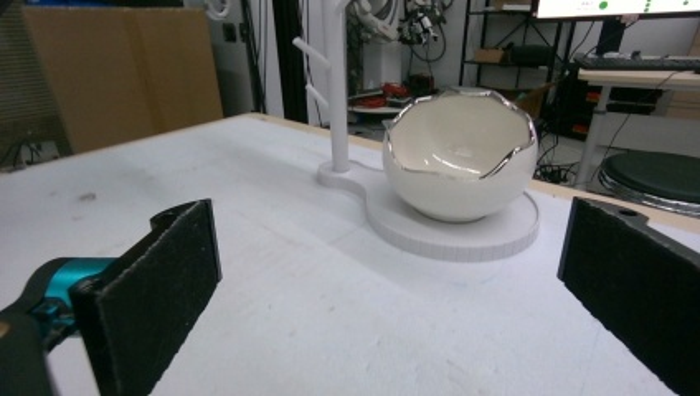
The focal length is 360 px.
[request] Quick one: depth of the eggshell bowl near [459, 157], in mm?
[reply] 365 mm
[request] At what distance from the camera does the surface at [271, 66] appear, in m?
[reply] 1.578 m
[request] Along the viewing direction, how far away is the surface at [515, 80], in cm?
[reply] 294.2 cm
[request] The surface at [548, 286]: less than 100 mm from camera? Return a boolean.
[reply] false
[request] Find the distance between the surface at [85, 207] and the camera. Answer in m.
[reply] 0.403 m
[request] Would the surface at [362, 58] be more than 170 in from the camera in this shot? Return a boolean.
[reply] false
